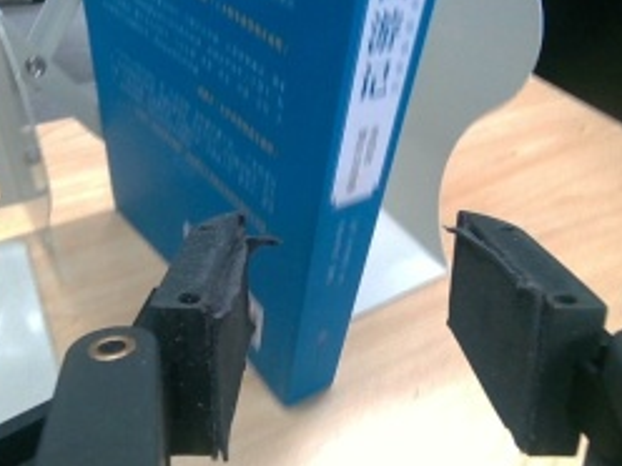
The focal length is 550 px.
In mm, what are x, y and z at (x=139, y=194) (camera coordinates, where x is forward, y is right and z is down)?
(293, -93, -21)

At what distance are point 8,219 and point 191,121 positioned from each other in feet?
0.55

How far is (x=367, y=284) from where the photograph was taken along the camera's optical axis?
0.31m

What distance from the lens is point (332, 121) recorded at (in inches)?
5.86

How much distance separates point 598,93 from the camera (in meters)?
1.20

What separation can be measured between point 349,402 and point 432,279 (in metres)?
0.10

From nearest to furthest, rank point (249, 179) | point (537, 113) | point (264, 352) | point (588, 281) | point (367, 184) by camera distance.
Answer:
point (367, 184) → point (249, 179) → point (264, 352) → point (588, 281) → point (537, 113)

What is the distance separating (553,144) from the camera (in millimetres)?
459

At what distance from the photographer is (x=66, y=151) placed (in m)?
0.37

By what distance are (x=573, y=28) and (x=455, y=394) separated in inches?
48.31

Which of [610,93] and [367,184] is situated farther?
[610,93]

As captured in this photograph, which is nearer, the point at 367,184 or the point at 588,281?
the point at 367,184

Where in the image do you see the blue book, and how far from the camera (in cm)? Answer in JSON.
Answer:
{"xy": [239, 76], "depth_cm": 17.7}

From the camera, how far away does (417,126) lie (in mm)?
315

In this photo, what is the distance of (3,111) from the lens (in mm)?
252

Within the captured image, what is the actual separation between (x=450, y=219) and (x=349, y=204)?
0.21 meters

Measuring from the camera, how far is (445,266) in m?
0.33

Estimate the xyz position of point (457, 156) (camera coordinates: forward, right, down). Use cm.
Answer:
(42.7, 11.4, -6.0)
